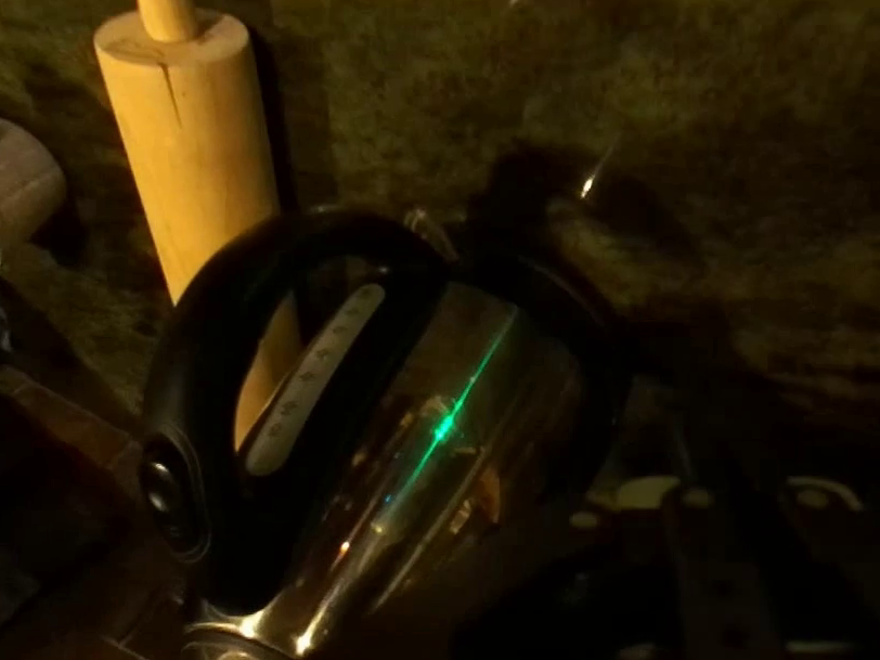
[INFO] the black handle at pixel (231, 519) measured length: 5 inches.
